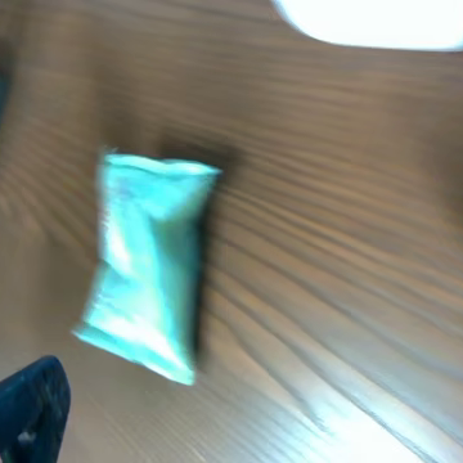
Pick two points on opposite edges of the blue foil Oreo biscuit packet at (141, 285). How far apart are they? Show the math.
Actual size ≈ 11.6 cm
Opposite edges: (133, 360), (157, 160)
Apparent size = √((157 - 133)² + (360 - 160)²) = 201 px
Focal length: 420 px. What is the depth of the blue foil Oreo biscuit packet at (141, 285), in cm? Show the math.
Depth = focal length · actual size / apparent size = 420 · 11.6 / 201 = 24.2 cm
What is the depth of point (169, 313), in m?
0.224
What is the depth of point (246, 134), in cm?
24.5
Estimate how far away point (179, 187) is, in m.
0.227
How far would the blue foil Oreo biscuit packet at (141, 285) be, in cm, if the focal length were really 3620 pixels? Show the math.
Depth = focal length · actual size / apparent size = 3620 · 11.6 / 201 = 208.9 cm
